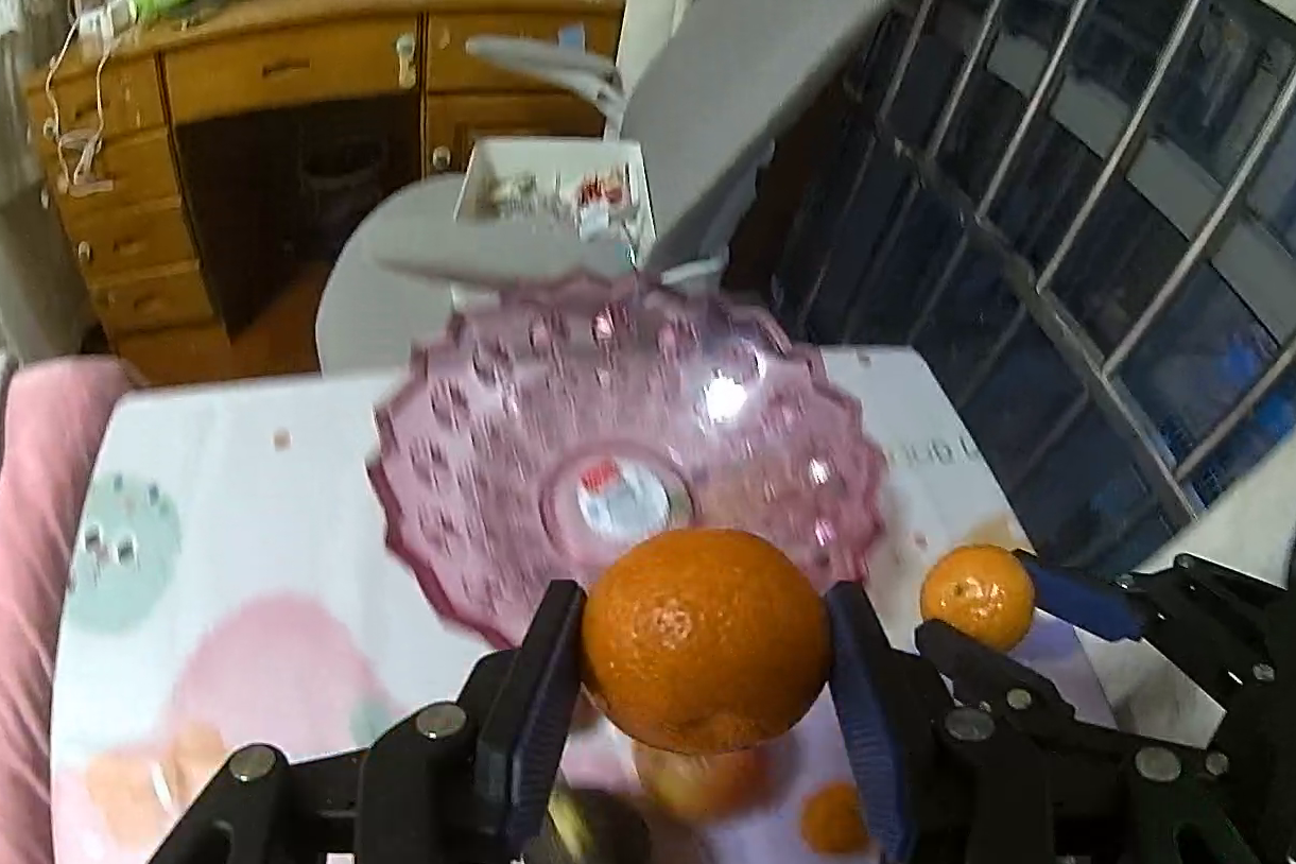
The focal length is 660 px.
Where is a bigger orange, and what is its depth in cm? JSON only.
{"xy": [702, 627], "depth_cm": 10.0}
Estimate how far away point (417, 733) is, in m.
0.07
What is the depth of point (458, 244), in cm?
48.2
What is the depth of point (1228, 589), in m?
0.17
